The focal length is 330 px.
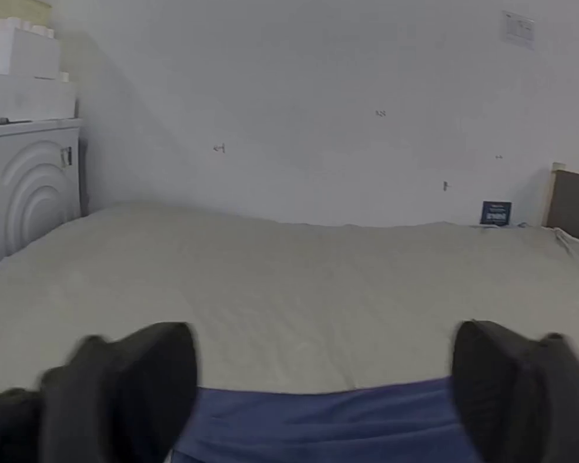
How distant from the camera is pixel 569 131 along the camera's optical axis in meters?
1.27

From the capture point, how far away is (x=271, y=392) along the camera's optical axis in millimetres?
472

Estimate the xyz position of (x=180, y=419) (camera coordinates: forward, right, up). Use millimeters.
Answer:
(92, -34, -60)

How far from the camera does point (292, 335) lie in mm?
614

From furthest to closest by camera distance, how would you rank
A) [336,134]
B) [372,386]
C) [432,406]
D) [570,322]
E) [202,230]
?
[336,134] > [202,230] > [570,322] > [372,386] > [432,406]

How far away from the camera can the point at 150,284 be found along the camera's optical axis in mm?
726

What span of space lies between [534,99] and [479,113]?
0.35 metres

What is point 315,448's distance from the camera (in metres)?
0.38

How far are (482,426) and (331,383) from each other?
0.47 m

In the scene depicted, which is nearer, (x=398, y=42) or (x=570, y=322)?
(x=570, y=322)

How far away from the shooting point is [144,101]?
1.25 meters

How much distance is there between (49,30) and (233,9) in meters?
0.75

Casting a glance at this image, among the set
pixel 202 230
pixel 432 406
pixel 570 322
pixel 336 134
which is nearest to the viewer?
pixel 432 406

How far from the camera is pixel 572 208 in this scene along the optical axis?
3.727 feet

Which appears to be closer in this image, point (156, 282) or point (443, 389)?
point (443, 389)

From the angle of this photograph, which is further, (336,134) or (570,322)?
(336,134)

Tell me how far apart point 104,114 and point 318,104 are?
942 mm

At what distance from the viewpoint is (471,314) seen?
68.2 cm

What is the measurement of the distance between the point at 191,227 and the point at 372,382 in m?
0.82

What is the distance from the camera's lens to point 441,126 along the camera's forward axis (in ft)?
4.22

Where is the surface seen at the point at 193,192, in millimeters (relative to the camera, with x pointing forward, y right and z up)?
(1371, -406, 156)

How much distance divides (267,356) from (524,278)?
2.564ft

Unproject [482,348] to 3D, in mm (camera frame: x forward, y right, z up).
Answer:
(84, 54, -37)
